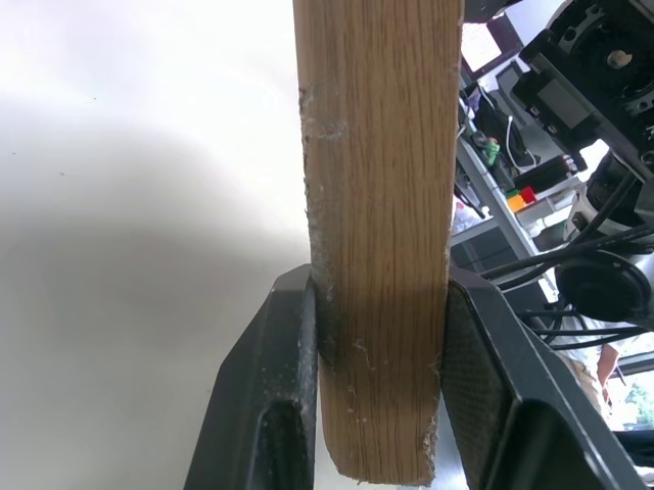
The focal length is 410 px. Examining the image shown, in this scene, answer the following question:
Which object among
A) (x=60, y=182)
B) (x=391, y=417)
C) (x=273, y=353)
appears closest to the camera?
(x=273, y=353)

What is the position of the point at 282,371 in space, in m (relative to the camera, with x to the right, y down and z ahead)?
(-0.007, 0.019, 0.061)

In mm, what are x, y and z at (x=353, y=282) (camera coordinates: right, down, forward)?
(5, 7, 76)

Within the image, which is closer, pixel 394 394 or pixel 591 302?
pixel 394 394

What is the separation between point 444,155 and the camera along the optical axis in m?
0.07

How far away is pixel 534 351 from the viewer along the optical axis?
0.203 ft

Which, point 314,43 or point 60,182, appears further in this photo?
point 60,182

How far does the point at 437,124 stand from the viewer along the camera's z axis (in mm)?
70

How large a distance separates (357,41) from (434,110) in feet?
0.06

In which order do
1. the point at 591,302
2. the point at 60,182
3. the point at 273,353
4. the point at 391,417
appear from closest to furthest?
the point at 273,353
the point at 391,417
the point at 60,182
the point at 591,302

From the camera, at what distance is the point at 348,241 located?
0.07m

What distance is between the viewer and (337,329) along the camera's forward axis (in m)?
0.08

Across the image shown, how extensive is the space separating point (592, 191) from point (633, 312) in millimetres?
92

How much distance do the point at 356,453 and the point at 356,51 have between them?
0.276 feet

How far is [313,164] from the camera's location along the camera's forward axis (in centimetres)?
7.3

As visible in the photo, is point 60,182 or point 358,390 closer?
point 358,390

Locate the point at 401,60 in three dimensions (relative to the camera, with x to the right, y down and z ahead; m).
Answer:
(0.012, -0.031, 0.068)

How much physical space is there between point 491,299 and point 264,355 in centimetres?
4.1

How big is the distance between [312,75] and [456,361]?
5.7cm

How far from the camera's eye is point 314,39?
0.224 feet

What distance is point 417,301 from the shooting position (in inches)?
3.00

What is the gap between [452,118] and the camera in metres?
0.07
